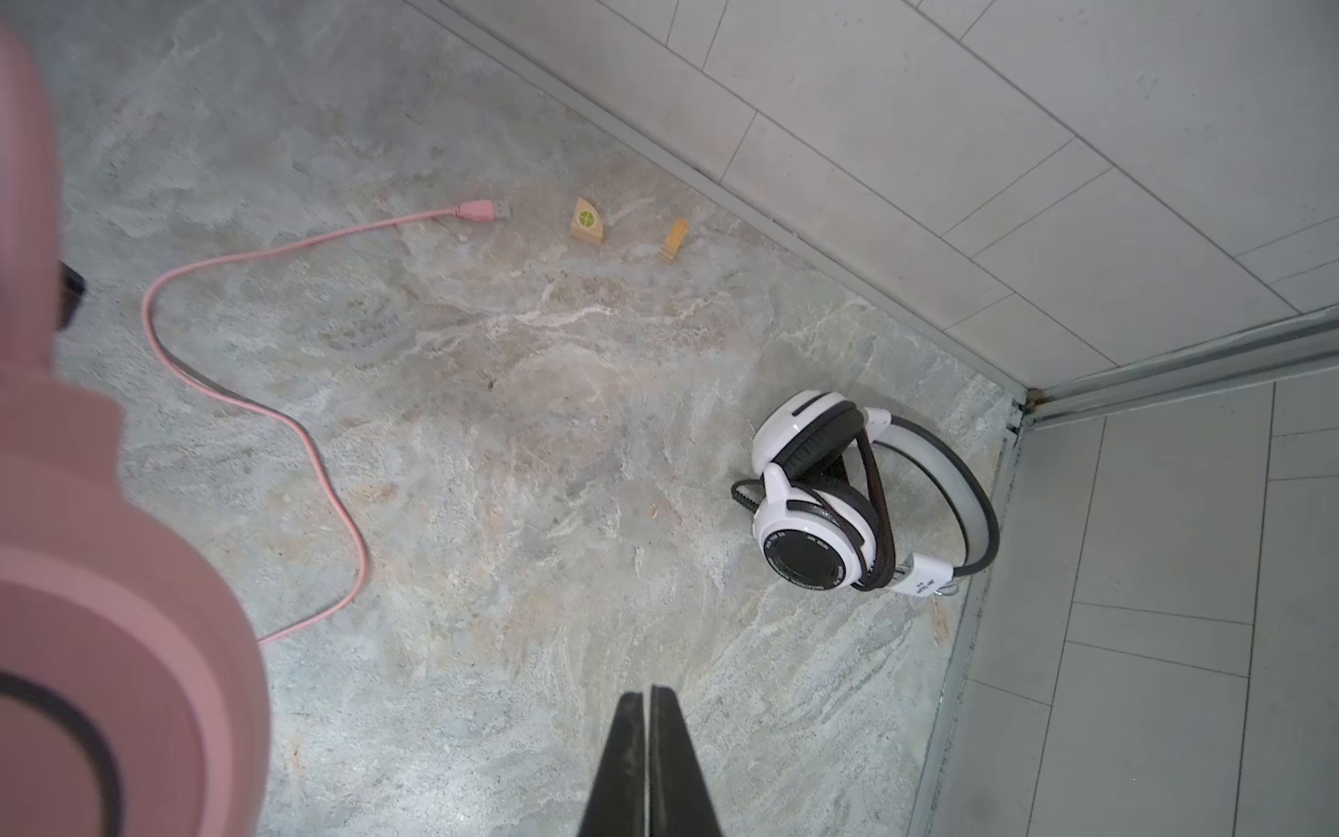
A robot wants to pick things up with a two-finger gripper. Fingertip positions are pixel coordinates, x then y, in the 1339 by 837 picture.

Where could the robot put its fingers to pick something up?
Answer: [[563, 218], [612, 233]]

